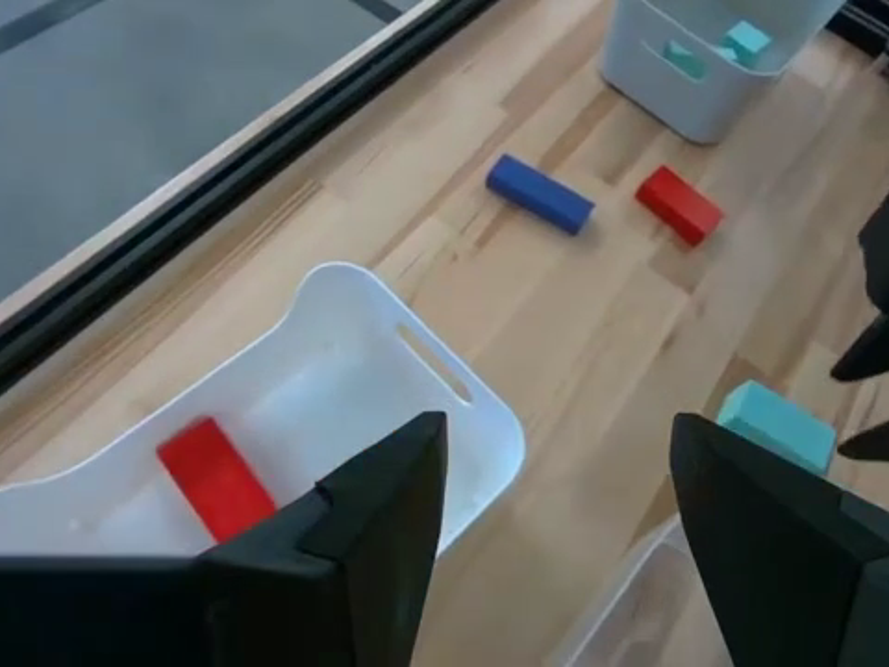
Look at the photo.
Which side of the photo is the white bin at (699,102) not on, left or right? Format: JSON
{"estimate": "left"}
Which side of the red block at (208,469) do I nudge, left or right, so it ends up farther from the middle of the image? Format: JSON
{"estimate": "right"}
